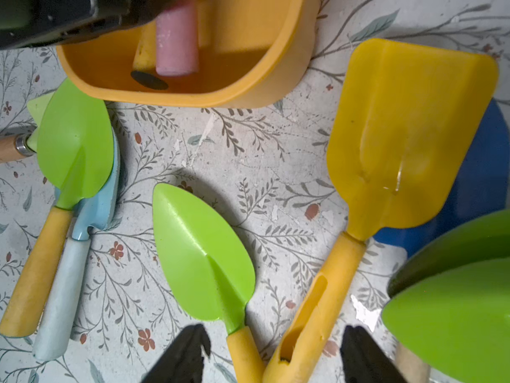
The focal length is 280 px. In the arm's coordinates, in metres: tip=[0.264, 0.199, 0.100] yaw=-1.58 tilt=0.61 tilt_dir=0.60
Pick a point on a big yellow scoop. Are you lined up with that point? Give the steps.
Big yellow scoop: at (416, 92)
Spot straight below the gripper: (325, 276)
Offset right in the image ≈ 0.047 m
Offset up in the image ≈ 0.094 m
Image right, in the arm's axes = (cos(yaw), sin(yaw)) = (cos(-1.58), sin(-1.58)) = (-0.009, -1.000)
Image up, in the arm's axes = (-sin(yaw), cos(yaw)) = (1.000, -0.009)
Move = offset right × image right + offset up × image up = 0.047 × (-0.009, -1.000) + 0.094 × (1.000, -0.009) = (0.094, -0.048) m
Goal = tip + move = (0.264, 0.199) + (0.094, -0.048) = (0.358, 0.151) m
Length of the move = √(0.094² + (-0.048)²) = 0.106 m
Lined up (within 0.02 m)? 0.106 ≥ 0.02, so no
